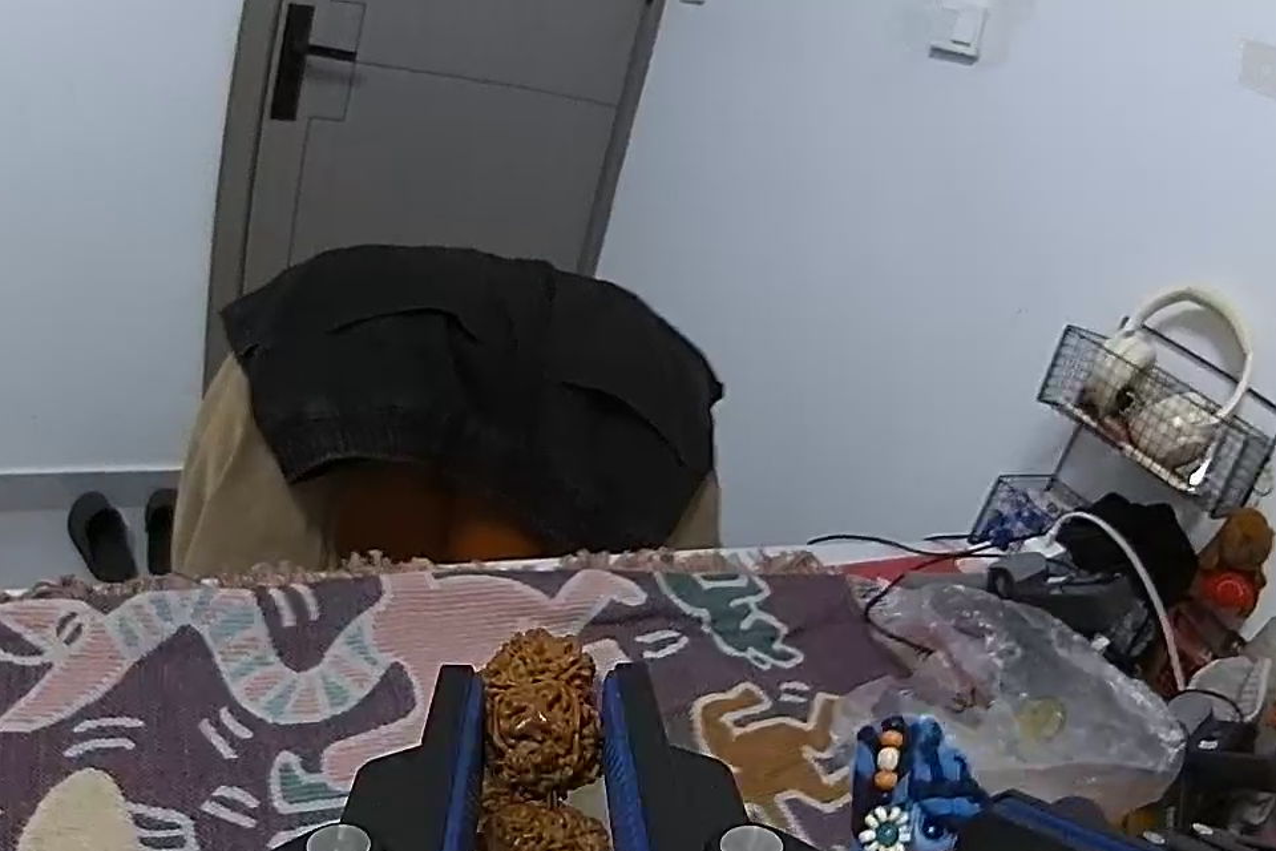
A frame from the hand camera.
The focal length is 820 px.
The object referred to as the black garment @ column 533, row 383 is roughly 49 cm long.
